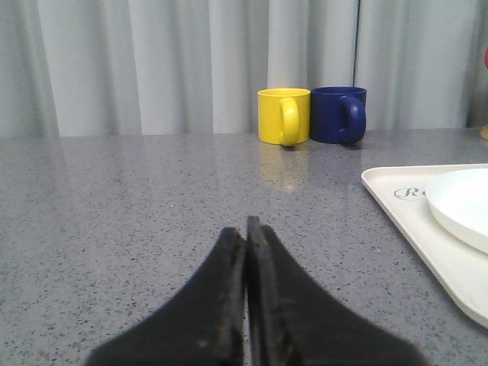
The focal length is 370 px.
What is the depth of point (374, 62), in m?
0.645
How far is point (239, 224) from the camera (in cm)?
35.3
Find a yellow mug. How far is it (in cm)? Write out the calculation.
Position in the image: (284, 106)
Edges: (258, 117), (309, 117)
Apparent size = 309 - 258 = 51 px
Actual size ≈ 8.3 cm
Depth = focal length × actual size / apparent size = 370 × 8.3 / 51 = 60.2 cm
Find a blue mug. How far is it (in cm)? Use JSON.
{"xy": [338, 107], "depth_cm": 58.0}
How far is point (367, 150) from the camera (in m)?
0.563
